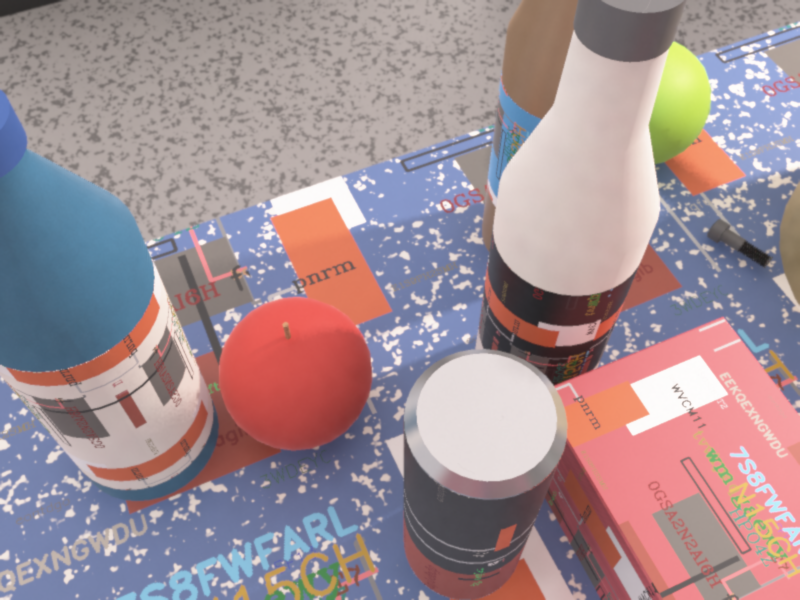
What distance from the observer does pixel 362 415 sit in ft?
1.354

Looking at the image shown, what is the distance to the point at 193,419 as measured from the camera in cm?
36.6

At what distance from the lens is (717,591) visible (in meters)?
0.302

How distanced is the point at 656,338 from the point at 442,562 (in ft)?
0.606

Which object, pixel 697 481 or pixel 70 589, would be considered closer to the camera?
pixel 697 481

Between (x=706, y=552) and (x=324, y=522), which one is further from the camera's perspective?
(x=324, y=522)

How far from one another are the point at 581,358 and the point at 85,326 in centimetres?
20.2

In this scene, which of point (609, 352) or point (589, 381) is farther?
point (609, 352)

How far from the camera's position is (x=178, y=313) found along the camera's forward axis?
44.6cm

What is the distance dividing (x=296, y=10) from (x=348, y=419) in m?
1.356

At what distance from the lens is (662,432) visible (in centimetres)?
33.7

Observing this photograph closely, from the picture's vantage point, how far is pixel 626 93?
0.818ft

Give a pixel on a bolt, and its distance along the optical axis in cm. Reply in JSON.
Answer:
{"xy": [737, 242], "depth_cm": 46.0}

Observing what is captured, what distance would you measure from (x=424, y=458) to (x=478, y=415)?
0.073 ft

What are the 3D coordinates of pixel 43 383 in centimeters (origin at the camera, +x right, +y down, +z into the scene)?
(-12.5, 2.9, 28.9)

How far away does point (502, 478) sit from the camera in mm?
254

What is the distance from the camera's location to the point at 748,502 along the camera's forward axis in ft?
1.051

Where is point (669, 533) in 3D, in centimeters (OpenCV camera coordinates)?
(10.2, 8.9, 31.4)
